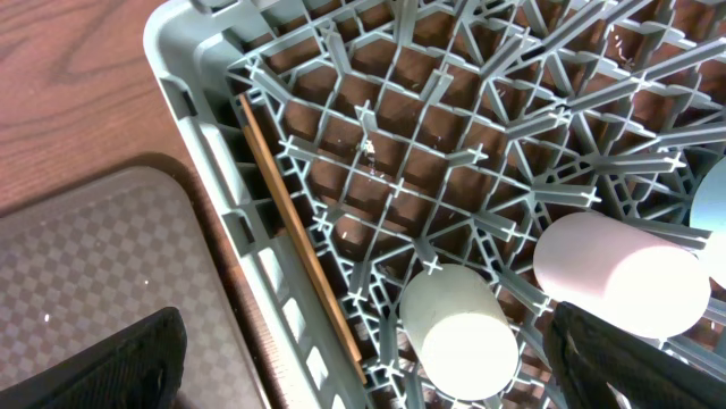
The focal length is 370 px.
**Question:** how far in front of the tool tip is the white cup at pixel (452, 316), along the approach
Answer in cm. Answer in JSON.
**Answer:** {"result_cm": 10.1}

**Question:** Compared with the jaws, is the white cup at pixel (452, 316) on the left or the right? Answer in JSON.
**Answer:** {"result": "right"}

